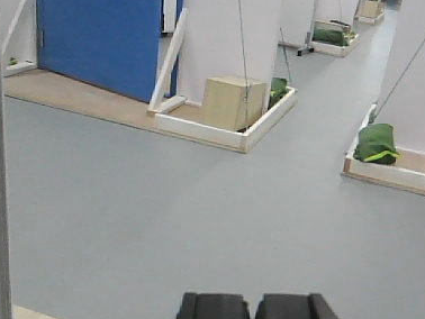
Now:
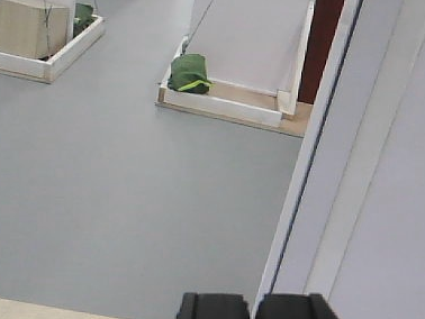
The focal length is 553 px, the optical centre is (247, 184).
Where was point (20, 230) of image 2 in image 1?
hidden
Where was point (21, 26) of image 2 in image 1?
[225, 102]
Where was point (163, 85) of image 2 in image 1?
[349, 156]
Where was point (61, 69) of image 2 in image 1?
[256, 139]
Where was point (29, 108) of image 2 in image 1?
[226, 177]
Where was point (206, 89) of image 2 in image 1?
[393, 159]
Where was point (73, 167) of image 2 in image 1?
[261, 237]
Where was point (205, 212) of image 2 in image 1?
[388, 293]
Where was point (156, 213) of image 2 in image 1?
[338, 290]
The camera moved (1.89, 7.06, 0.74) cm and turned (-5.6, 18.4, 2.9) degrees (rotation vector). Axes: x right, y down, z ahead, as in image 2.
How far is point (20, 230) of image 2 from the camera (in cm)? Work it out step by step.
Same point in image 1: hidden, so can't triangulate
Depth ≈ 163.7 cm
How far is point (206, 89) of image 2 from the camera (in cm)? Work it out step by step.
Same point in image 1: (393, 159)
Lens distortion: small
Without the rotation = (393, 159) rotated by (5.6, -18.4, -2.9) degrees = (210, 103)
Disparity in y = 103 − 89 = 14 px
Pixels from centre = 103 − 184 = -81 px
Depth = (focal length × move down − pixels from centre × move ahead) / disparity = (553 × 7.06 − (-81) × 0.74) / 14 = (3904.18 − (-59.94)) / 14 = 3964.12 / 14 = 283.2 cm
